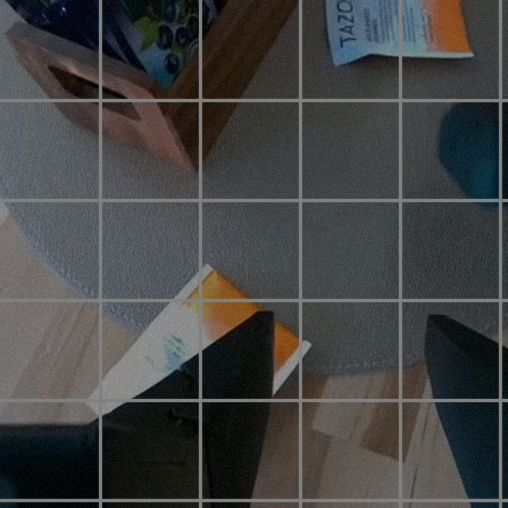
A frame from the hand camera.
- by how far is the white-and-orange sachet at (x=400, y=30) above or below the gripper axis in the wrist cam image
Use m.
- Up 0.090 metres.
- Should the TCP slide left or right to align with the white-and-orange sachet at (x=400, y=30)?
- Right.
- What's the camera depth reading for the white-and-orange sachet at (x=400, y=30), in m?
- 0.264 metres.
